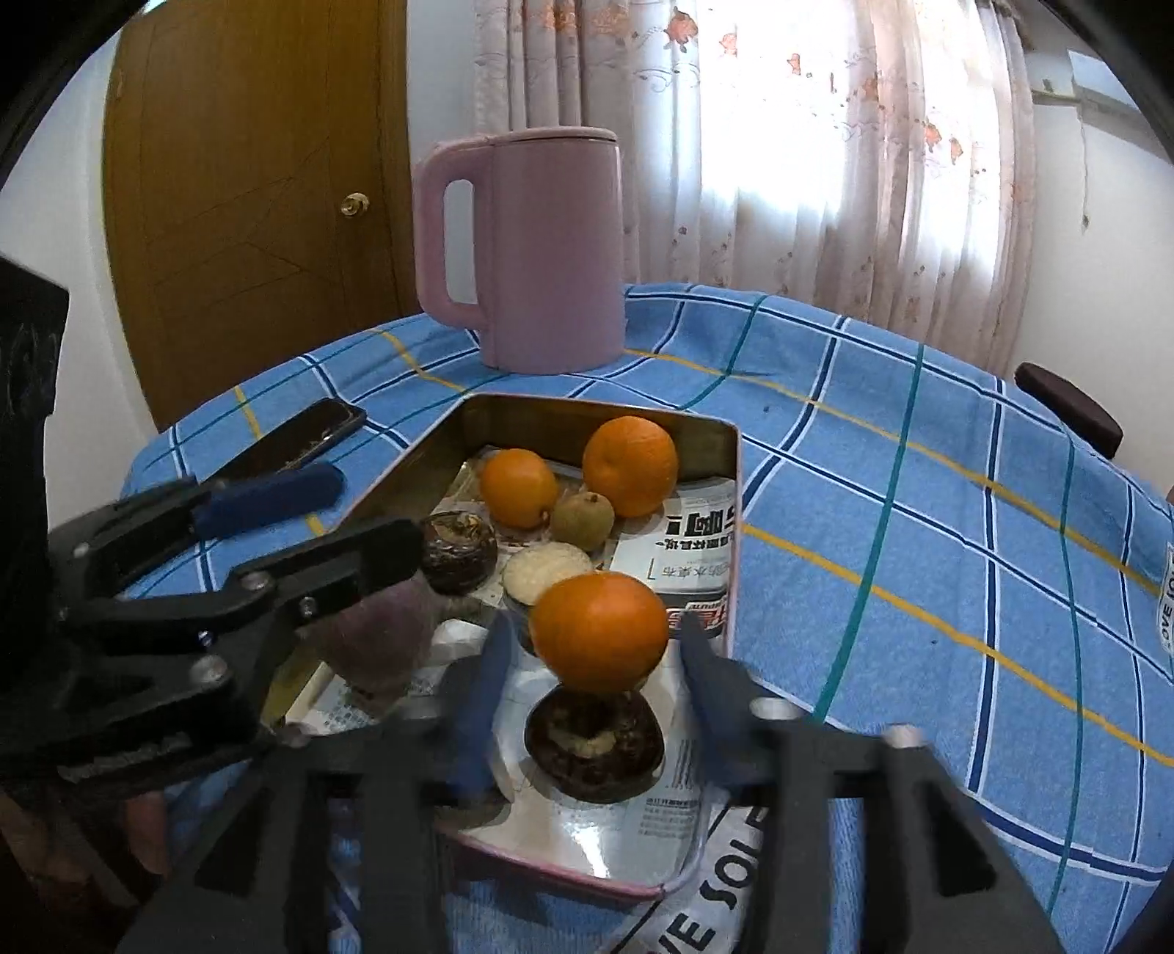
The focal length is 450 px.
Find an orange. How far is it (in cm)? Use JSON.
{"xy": [599, 632], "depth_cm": 10.4}
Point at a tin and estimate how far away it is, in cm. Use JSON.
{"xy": [723, 470], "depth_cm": 22.6}
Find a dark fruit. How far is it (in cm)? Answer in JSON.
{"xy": [595, 745], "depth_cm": 11.5}
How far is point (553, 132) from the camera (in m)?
0.253
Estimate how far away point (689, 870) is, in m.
0.071
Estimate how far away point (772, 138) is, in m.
0.795
